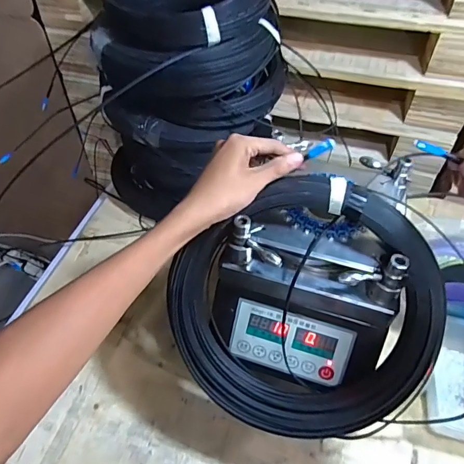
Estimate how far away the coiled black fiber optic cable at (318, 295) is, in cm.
48.6
